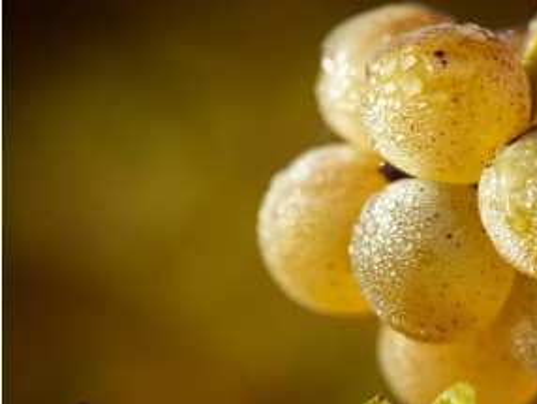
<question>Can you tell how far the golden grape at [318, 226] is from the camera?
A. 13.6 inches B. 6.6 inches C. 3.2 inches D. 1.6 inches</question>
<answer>B.</answer>
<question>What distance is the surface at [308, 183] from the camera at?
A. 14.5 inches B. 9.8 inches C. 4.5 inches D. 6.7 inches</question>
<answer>D.</answer>
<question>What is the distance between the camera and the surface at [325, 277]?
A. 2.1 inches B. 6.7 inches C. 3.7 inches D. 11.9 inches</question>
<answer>B.</answer>
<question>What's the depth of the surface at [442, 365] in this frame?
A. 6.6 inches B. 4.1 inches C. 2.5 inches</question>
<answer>A.</answer>
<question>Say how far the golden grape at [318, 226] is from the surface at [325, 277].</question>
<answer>0.2 inches</answer>
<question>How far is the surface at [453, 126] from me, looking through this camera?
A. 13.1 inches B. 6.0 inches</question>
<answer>B.</answer>
